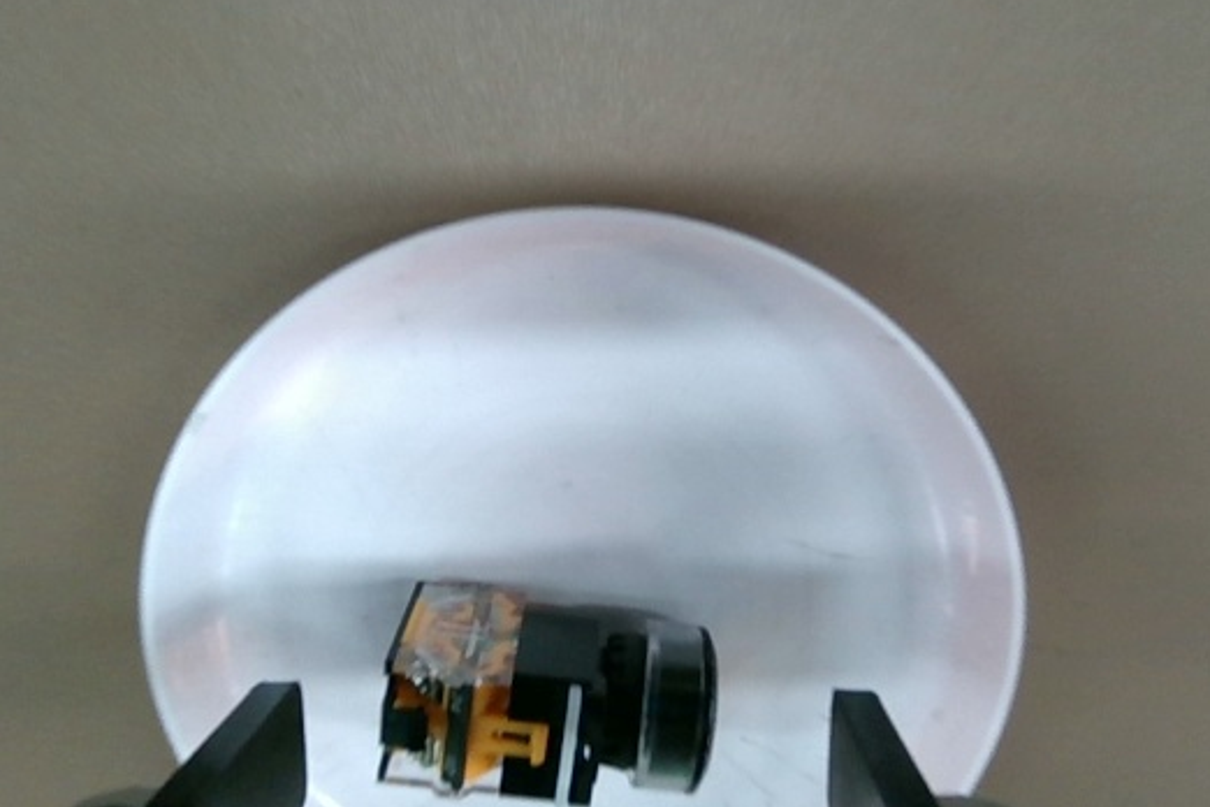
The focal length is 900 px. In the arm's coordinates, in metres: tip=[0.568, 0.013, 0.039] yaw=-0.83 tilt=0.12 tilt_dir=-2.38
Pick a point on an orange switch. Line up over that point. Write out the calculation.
Orange switch: at (548, 706)
Where the gripper would land: (577, 673)
Error right in the image ≈ -0.006 m
Error up in the image ≈ -0.005 m
Image right, in the arm's axes = (cos(yaw), sin(yaw)) = (cos(-0.83), sin(-0.83)) = (0.675, -0.738)
Image up, in the arm's axes = (-sin(yaw), cos(yaw)) = (0.738, 0.675)
Move = error right * image right + error up * image up = -0.006 * (0.675, -0.738) + (-0.005) * (0.738, 0.675) = (-0.008, 0.001) m
New position = tip + move = (0.568, 0.013) + (-0.008, 0.001) = (0.560, 0.014) m
Distance to move = sqrt((-0.008)^2 + 0.001^2) = 0.008 m
Lined up to begin with (within 0.02 m)? 0.008 < 0.02, so yes
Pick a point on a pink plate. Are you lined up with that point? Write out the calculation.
Pink plate: at (582, 381)
Where the gripper would land: (577, 673)
Error right in the image ≈ 0.000 m
Error up in the image ≈ 0.052 m
Image right, in the arm's axes = (cos(yaw), sin(yaw)) = (cos(-0.83), sin(-0.83)) = (0.675, -0.738)
Image up, in the arm's axes = (-sin(yaw), cos(yaw)) = (0.738, 0.675)
Move = error right * image right + error up * image up = 0.000 * (0.675, -0.738) + 0.052 * (0.738, 0.675) = (0.038, 0.035) m
New position = tip + move = (0.568, 0.013) + (0.038, 0.035) = (0.606, 0.048) m
Distance to move = sqrt(0.038^2 + 0.035^2) = 0.052 m
Lined up (within 0.02 m)? 0.052 >= 0.02, so no
